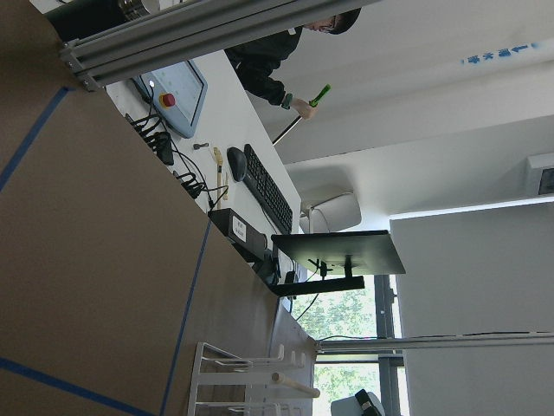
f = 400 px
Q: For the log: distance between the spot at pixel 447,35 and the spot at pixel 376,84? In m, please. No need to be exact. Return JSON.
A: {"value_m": 0.57}
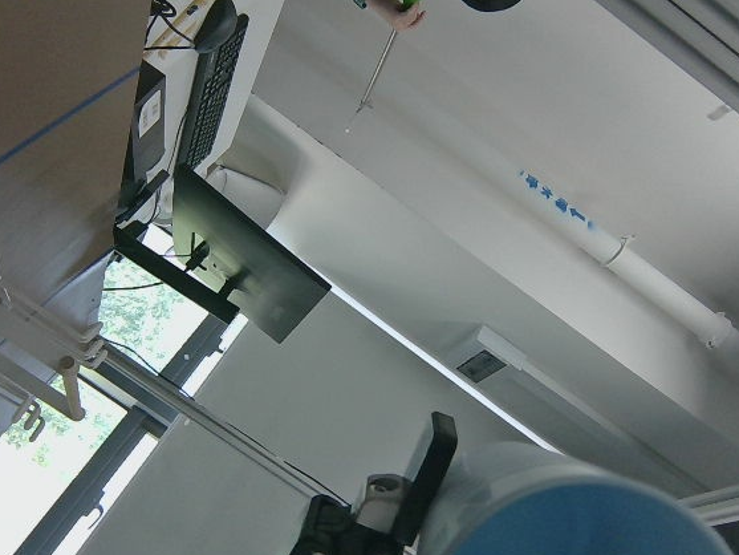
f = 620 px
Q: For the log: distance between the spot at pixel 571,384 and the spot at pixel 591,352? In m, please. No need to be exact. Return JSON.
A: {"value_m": 0.25}
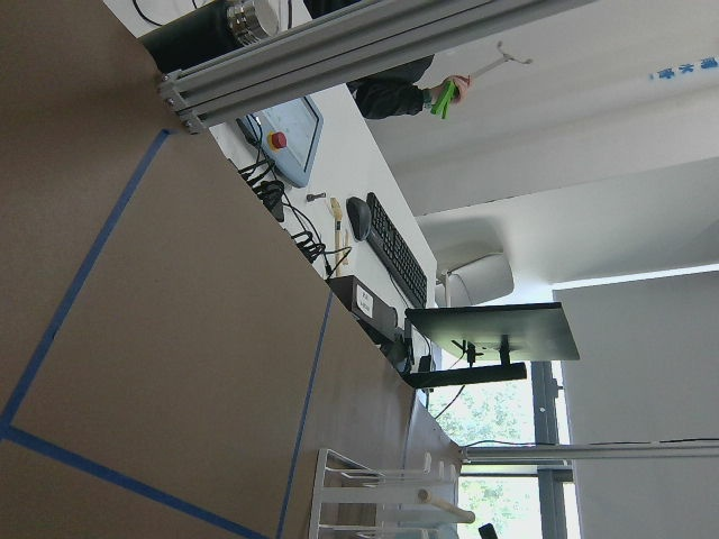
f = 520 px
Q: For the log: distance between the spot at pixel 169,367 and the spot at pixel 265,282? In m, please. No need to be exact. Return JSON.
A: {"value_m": 0.21}
